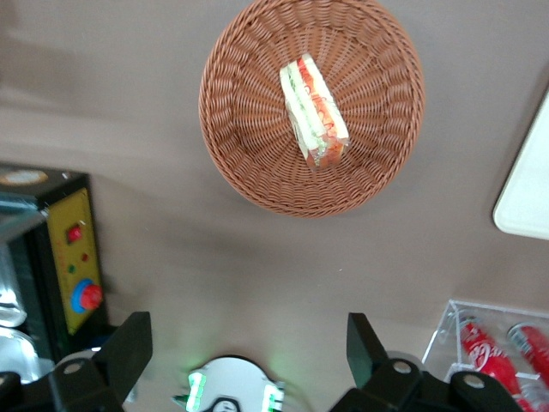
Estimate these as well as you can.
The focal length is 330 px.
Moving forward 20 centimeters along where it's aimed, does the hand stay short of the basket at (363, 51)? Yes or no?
Yes

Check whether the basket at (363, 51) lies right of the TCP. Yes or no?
Yes

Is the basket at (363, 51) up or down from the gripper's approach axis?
Up

